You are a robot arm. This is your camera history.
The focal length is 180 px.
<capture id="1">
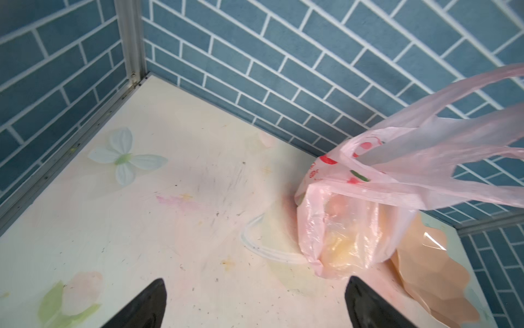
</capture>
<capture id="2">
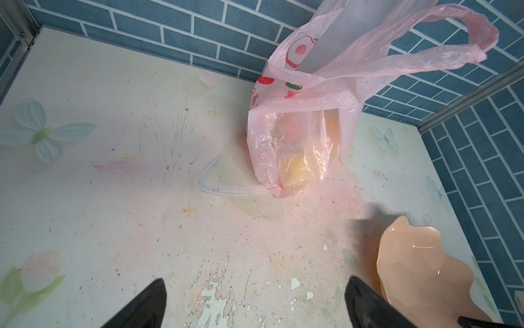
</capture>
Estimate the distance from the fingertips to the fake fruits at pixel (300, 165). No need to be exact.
262 mm.
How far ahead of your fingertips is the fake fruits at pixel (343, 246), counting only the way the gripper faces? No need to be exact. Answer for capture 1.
178 mm.
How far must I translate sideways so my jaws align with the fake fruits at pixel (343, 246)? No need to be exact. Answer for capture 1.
160 mm right.
